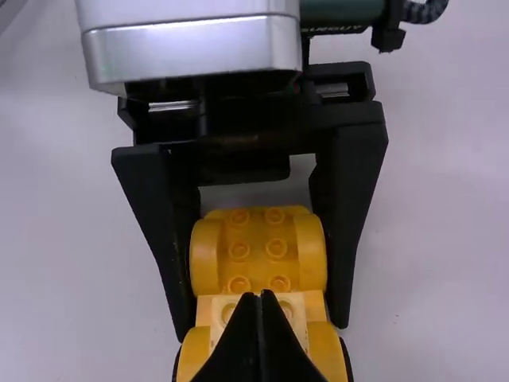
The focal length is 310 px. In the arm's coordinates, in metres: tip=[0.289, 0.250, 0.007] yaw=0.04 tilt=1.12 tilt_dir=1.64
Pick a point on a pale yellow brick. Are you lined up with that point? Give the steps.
Pale yellow brick: pixel (312, 302)
Going straight down, the gripper lands at: (263, 345)
Error right in the picture ≈ 0.019 m
Error up in the picture ≈ 0.009 m
Picture right, in the arm's axes = (cos(yaw), sin(yaw)) = (cos(0.04), sin(0.04)) = (0.999, 0.040)
Picture up, in the arm's axes = (-sin(yaw), cos(yaw)) = (-0.040, 0.999)
Move = error right × picture right + error up × picture up = 0.019 × (0.999, 0.040) + 0.009 × (-0.040, 0.999) = (0.019, 0.010) m
Target = tip + move = (0.289, 0.250) + (0.019, 0.010) = (0.308, 0.260) m
Distance to move = √(0.019² + 0.010²) = 0.021 m
Lined up (within 0.02 m)? 0.021 ≥ 0.02, so no
